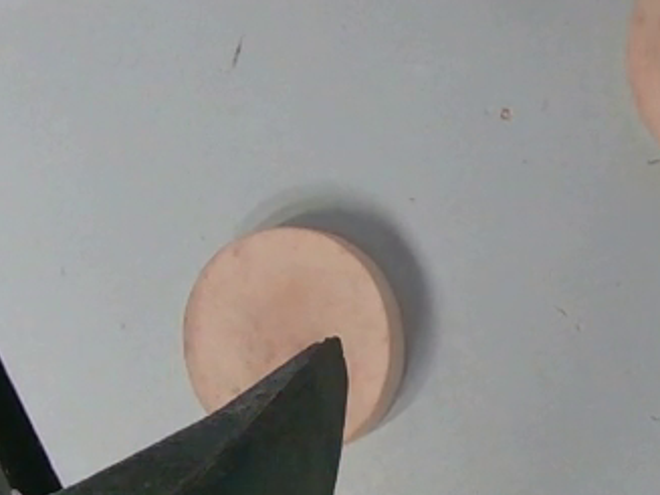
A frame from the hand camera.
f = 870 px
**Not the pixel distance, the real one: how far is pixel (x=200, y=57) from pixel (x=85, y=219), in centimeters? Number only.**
8.6

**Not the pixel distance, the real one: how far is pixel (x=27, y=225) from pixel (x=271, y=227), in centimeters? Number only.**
12.1

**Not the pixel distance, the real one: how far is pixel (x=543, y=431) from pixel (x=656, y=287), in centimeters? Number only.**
6.5

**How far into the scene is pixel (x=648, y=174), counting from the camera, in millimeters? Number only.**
285

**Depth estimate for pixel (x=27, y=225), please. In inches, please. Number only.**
16.3

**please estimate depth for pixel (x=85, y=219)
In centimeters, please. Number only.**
39.8

